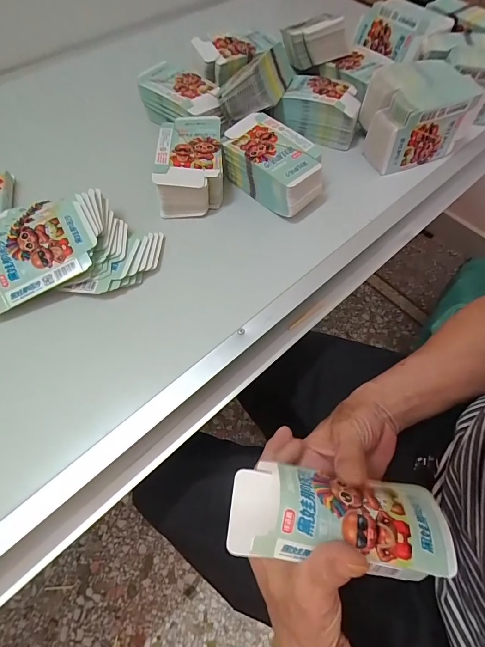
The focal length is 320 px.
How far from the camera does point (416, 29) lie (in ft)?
2.040

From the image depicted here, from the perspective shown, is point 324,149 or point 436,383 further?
point 324,149

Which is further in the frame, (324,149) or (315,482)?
(324,149)

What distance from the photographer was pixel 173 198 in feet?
1.379

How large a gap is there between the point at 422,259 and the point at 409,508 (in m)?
1.385

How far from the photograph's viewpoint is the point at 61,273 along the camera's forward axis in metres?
0.362

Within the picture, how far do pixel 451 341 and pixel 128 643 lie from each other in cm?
97.0

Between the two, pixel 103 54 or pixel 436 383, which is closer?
pixel 436 383

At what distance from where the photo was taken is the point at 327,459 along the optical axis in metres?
0.297

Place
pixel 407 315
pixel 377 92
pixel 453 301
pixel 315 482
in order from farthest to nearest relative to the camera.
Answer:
pixel 407 315, pixel 453 301, pixel 377 92, pixel 315 482

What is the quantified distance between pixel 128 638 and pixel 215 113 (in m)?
1.121

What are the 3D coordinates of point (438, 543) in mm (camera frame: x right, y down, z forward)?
(131, 147, 216)

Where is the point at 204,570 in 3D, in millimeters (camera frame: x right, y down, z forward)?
(-48, 310, 404)

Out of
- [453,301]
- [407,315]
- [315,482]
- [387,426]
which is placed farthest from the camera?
[407,315]

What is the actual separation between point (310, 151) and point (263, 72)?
0.141m

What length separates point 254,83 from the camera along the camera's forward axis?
18.03 inches

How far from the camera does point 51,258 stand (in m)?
0.364

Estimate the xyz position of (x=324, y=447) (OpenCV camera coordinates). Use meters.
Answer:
(0.077, 0.115, 0.300)

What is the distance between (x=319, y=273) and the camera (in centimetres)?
40.3

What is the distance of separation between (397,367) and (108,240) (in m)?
0.364

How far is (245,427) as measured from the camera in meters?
0.988

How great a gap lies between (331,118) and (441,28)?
33.6cm

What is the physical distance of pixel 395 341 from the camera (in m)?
1.155
